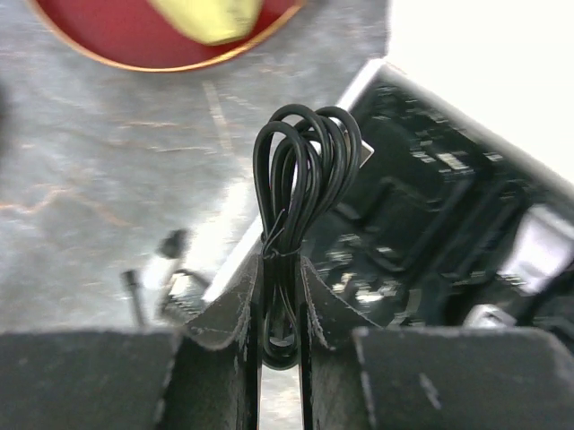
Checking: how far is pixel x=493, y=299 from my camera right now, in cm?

It's 23.7 cm away.

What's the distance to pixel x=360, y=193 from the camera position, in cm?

Around 26.6 cm.

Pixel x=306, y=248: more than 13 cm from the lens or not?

yes

